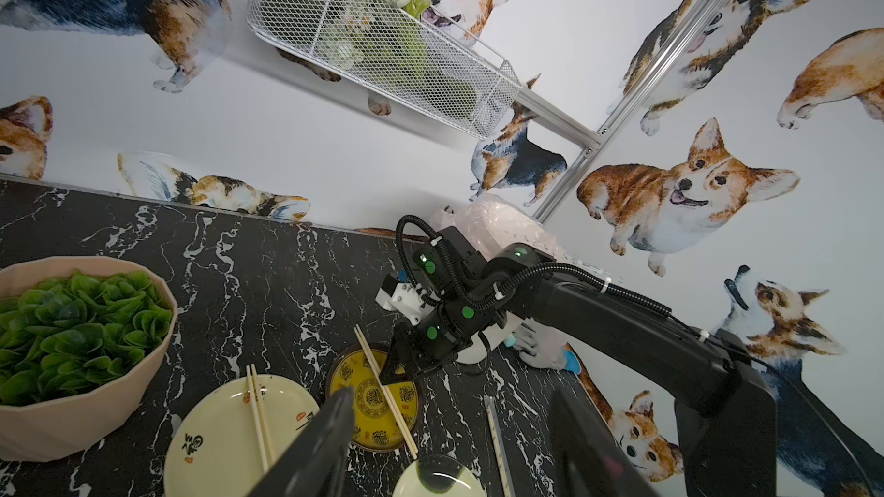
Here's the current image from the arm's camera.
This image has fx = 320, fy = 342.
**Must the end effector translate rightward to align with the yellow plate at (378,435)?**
Nope.

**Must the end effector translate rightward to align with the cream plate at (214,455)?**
Nope.

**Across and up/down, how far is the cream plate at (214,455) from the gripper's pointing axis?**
Left 247 mm, then down 264 mm.

